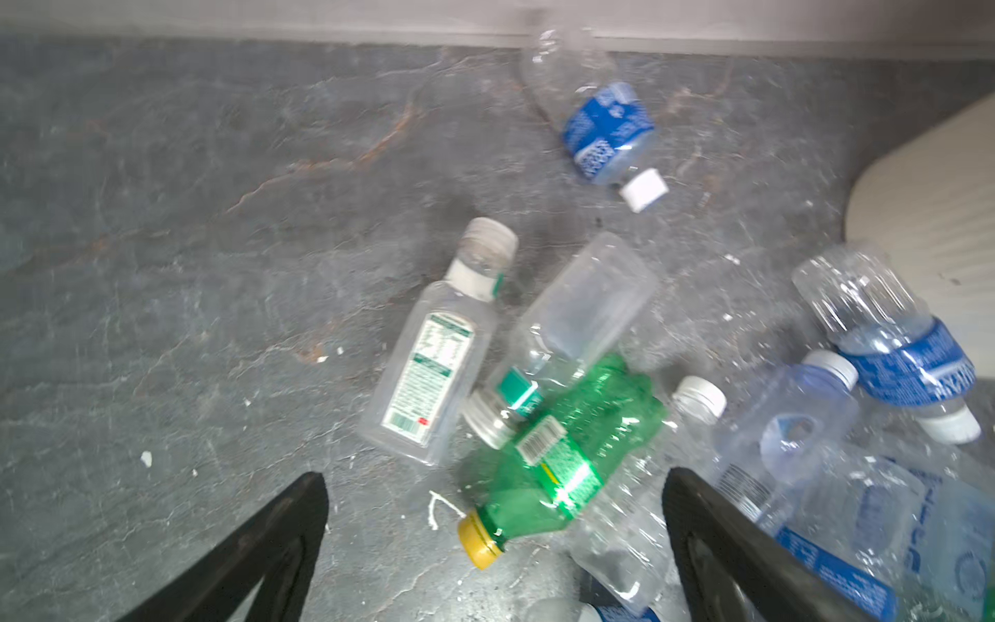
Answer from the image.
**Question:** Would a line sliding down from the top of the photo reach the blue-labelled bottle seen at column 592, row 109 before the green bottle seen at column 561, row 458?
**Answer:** yes

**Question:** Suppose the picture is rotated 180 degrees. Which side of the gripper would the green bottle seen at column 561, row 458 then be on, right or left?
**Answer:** left

